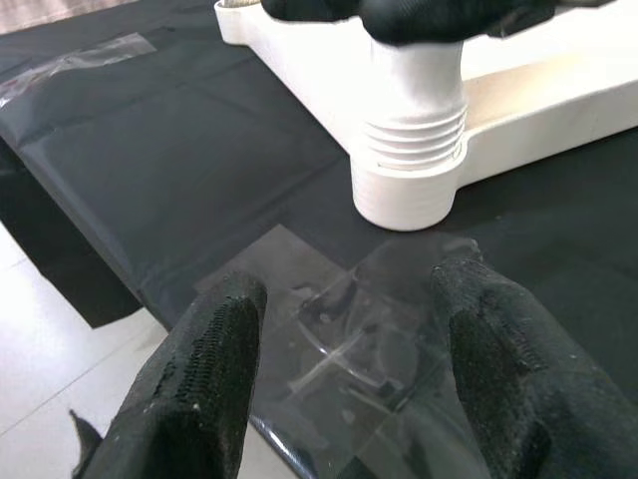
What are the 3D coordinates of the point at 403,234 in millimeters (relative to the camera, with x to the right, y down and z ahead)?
(44, -3, 230)

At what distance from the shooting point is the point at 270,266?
22.6 cm

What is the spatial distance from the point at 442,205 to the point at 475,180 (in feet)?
0.127

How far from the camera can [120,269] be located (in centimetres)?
24.3

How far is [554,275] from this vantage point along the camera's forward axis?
20.1cm

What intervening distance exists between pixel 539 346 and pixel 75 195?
0.316 metres

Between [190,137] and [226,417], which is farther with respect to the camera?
[190,137]

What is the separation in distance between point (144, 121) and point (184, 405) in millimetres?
347

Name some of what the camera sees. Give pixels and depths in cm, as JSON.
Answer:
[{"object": "corner socket", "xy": [408, 184], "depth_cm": 20.2}]

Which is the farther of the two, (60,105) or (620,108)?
(60,105)

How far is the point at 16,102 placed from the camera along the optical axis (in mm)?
378

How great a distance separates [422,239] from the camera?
0.225 metres

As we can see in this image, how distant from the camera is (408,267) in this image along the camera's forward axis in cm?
21.3

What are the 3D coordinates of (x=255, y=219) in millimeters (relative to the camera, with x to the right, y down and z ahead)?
(-42, -12, 254)

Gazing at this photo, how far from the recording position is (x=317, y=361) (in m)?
0.182

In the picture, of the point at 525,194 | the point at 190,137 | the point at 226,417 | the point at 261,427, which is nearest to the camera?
the point at 226,417

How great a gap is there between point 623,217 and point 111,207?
31.3 cm

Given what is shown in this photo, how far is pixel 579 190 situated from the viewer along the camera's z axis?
0.239 m
